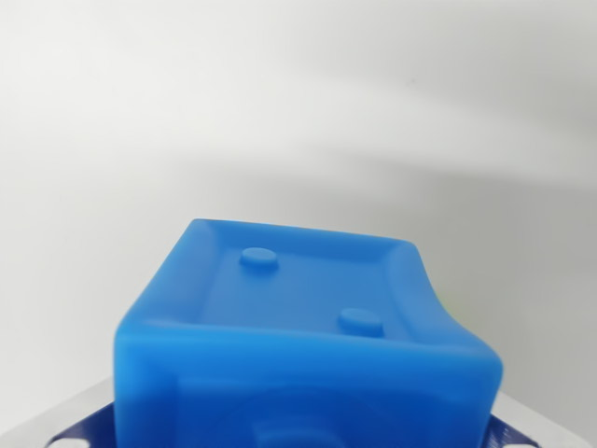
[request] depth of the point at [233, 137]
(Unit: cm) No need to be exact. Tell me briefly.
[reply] The point at [233, 137] lies at roughly 21cm from the camera.
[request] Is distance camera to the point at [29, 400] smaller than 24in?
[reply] yes
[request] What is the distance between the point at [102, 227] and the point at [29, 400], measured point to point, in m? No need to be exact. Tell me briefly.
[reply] A string stretched from the point at [102, 227] to the point at [29, 400] would measure 0.10m.
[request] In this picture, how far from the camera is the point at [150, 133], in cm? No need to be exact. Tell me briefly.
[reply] The point at [150, 133] is at a depth of 21cm.
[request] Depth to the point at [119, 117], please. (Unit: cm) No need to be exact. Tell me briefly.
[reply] In camera coordinates, the point at [119, 117] has a depth of 21cm.
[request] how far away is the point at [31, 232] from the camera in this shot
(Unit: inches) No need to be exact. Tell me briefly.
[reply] Measured from the camera, the point at [31, 232] is 9in away.
